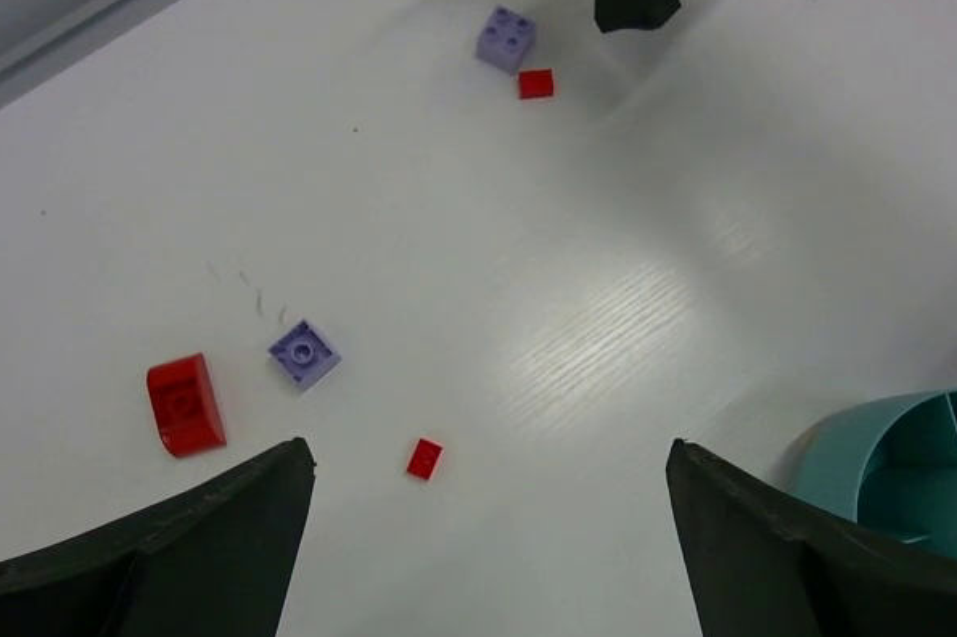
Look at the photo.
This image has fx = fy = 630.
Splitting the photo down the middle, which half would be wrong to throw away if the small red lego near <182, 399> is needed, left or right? left
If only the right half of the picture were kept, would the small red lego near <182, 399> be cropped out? yes
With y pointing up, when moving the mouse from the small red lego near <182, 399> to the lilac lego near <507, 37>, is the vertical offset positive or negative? positive
